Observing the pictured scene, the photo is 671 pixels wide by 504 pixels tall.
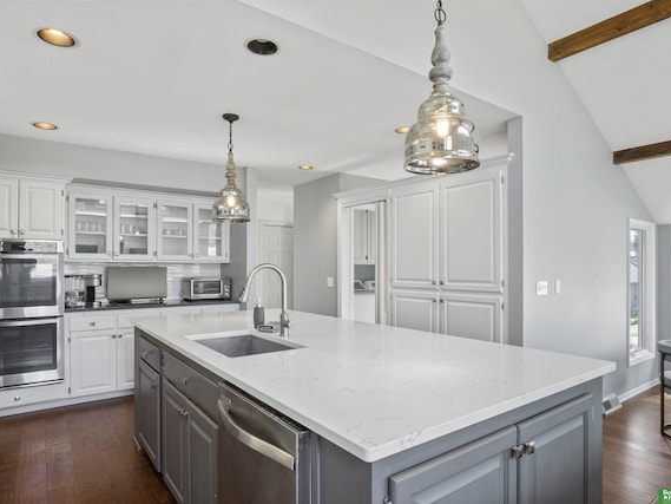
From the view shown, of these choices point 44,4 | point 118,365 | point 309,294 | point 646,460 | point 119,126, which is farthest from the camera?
point 309,294

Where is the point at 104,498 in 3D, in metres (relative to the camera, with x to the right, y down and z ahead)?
(-1.29, 1.37, 2.34)

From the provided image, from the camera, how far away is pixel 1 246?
11.4ft

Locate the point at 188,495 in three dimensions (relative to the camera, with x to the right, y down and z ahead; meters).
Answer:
(-0.69, 1.14, 1.98)

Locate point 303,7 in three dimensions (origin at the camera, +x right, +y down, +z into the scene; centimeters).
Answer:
(-15, -115, 199)

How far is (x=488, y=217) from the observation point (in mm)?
3241

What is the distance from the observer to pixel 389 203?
4142 mm

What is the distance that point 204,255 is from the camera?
16.3 ft

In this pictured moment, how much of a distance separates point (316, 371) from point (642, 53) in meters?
3.41

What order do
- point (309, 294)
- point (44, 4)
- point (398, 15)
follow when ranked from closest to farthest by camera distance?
point (44, 4) → point (398, 15) → point (309, 294)

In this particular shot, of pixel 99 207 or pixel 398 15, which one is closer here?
pixel 398 15

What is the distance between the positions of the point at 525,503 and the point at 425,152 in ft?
3.95

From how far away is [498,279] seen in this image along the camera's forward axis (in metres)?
3.18

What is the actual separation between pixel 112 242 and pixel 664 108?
5.24m

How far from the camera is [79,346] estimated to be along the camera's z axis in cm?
388

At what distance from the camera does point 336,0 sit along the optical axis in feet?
6.77

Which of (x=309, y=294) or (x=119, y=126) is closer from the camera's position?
(x=119, y=126)

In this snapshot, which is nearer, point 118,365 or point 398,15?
point 398,15

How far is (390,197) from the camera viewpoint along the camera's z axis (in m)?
4.13

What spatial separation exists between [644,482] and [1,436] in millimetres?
4484

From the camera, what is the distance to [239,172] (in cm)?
490

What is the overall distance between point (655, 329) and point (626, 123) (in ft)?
8.63

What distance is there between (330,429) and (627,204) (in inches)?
180
